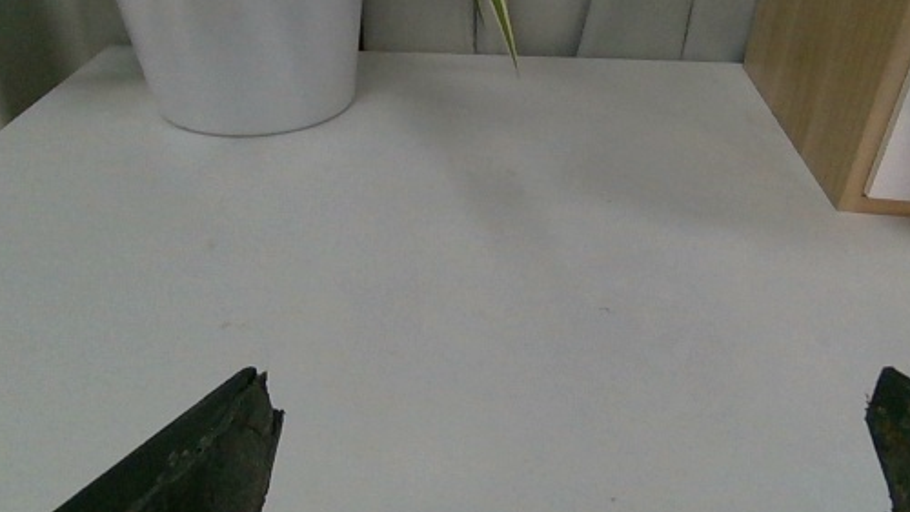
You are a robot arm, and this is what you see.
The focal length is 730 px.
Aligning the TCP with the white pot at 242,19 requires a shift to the left.
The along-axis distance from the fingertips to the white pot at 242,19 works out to 364 mm.
